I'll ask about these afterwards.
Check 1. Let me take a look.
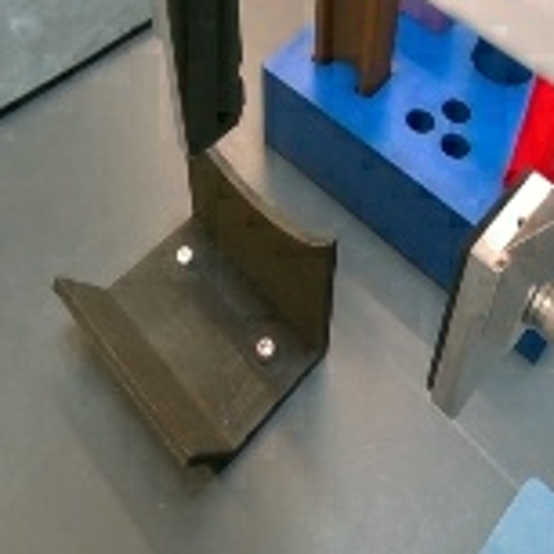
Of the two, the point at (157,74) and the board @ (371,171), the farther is the point at (157,74).
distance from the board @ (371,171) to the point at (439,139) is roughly 45 millimeters
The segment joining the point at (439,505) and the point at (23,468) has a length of 227 millimeters.
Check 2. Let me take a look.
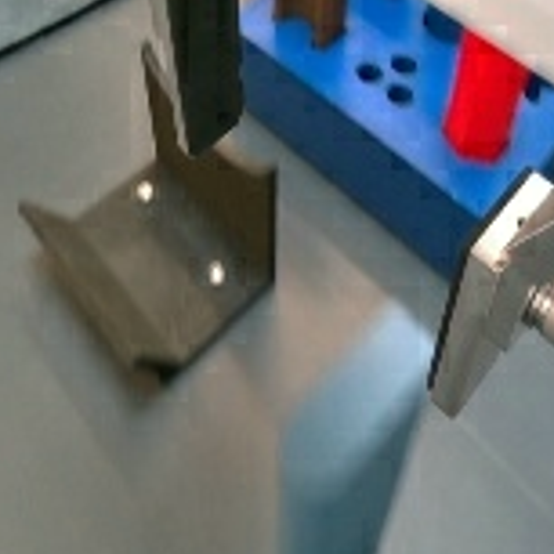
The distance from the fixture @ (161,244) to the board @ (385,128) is 156 millimeters.
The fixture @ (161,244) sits 376 millimeters from the camera.
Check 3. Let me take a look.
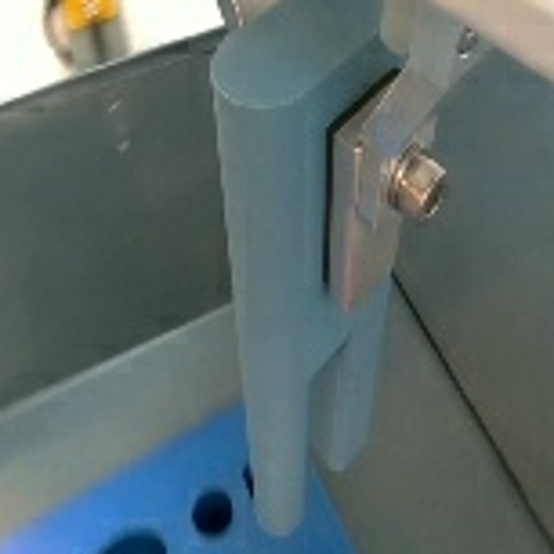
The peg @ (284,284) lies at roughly 142 millimeters from the camera.
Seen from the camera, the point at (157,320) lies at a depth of 424 millimeters.
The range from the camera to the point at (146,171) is 383 millimeters.
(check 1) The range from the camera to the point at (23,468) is 306 millimeters.
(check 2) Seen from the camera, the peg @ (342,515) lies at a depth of 159 millimeters.
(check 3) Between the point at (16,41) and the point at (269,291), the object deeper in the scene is the point at (16,41).
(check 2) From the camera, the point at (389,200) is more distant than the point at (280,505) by 220 millimeters.
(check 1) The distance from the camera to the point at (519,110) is 374 millimeters.
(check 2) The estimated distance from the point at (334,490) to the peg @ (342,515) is 19 millimeters.
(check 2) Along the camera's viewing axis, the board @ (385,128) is 368 millimeters out.
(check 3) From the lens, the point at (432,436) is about 379 millimeters away.
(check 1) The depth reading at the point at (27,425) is 319 millimeters.
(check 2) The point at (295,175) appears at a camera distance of 420 millimeters.
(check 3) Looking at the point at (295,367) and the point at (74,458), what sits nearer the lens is the point at (295,367).
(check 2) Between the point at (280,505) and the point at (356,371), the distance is 37 millimeters.
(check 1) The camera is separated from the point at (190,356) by 334 millimeters.
